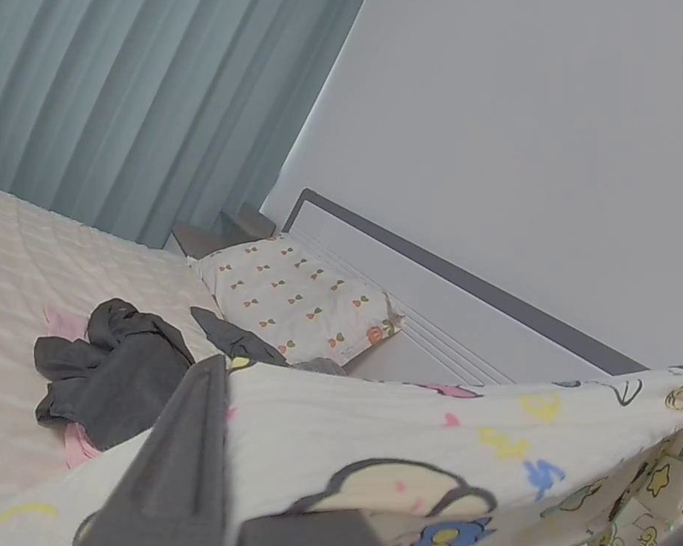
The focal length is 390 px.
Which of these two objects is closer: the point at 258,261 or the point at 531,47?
the point at 531,47

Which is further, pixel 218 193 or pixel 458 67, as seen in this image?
pixel 218 193

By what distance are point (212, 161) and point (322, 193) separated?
55.1 centimetres

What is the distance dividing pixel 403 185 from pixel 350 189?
0.248 metres

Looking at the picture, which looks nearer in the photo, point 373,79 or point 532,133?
point 532,133

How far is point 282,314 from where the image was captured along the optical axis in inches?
42.97

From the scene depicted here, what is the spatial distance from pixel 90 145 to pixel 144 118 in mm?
257

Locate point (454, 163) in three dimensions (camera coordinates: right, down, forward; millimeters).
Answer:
(342, -306, 1123)

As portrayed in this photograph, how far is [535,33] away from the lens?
97.7 centimetres

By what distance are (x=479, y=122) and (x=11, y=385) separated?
125.5 centimetres

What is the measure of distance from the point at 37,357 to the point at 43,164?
1.095 metres

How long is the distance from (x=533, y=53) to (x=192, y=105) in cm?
128.8

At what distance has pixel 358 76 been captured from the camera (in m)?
1.560

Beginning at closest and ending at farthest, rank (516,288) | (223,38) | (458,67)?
(516,288) → (458,67) → (223,38)

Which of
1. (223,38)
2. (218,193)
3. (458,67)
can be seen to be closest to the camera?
(458,67)

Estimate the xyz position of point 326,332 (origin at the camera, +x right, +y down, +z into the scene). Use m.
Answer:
(-0.036, 0.153, 1.029)

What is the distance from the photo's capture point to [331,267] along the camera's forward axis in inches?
52.95

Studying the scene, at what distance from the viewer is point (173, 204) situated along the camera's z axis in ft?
5.303

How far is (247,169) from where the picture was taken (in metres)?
1.752

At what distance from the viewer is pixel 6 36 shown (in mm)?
863

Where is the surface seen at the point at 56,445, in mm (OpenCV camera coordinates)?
(-365, 267, 436)

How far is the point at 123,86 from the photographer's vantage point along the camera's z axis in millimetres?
1226

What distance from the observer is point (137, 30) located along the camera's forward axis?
115.1 cm
